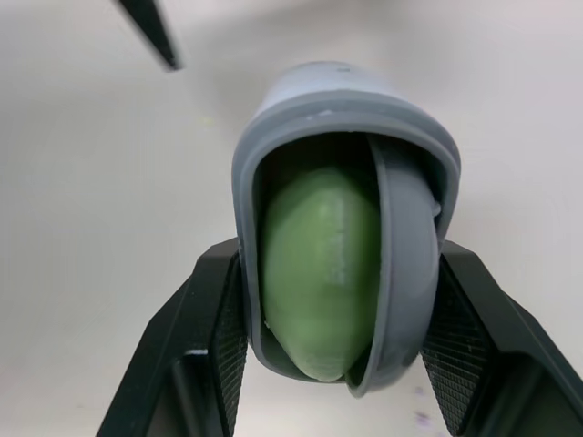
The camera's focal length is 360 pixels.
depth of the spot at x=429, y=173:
3 inches
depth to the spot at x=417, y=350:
3 inches
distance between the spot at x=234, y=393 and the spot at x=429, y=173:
2 inches
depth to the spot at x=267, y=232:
3 inches
